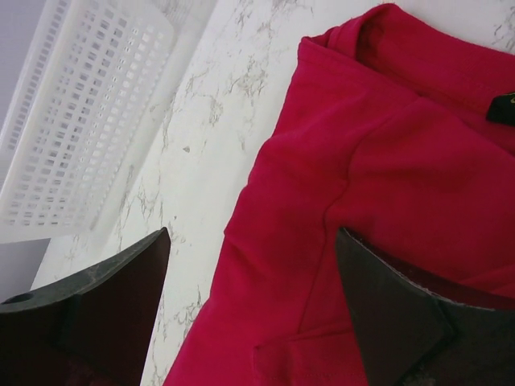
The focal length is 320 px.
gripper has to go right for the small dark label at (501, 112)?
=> Yes.
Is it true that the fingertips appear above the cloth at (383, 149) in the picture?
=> No.
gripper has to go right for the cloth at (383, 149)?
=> Yes.
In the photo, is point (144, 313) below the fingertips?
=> Yes.
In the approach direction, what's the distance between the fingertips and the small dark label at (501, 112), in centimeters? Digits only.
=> 1.5
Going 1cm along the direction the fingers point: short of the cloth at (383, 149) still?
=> Yes.
